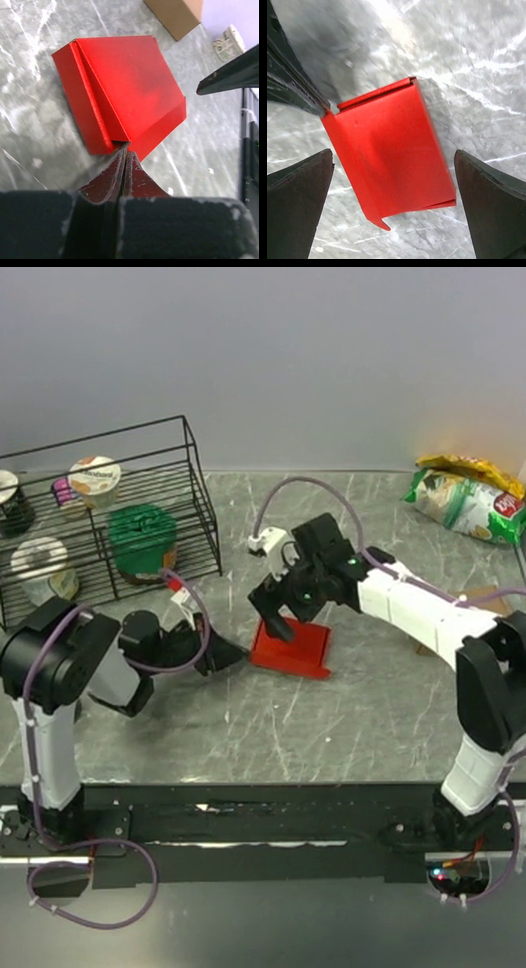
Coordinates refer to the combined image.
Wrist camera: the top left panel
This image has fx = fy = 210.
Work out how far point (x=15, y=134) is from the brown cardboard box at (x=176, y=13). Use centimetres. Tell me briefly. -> Measured in 3D, the distance from point (x=15, y=134) to the brown cardboard box at (x=176, y=13) is 33.0 cm.
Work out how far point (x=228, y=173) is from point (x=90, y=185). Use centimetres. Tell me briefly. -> Measured in 3D, the distance from point (x=228, y=173) to point (x=90, y=185) is 31.5 cm.
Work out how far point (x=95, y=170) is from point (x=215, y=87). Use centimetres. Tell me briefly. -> Measured in 3D, the distance from point (x=95, y=170) to point (x=215, y=87) is 11.1 cm.
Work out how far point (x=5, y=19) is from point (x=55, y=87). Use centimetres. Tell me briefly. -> Measured in 3D, the distance from point (x=5, y=19) to point (x=55, y=87) is 6.5 cm.
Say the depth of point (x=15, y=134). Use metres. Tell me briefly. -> From where the picture was taken, point (x=15, y=134) is about 0.143 m away.
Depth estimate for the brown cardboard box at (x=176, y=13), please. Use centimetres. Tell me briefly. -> The camera is separated from the brown cardboard box at (x=176, y=13) by 35.4 cm.
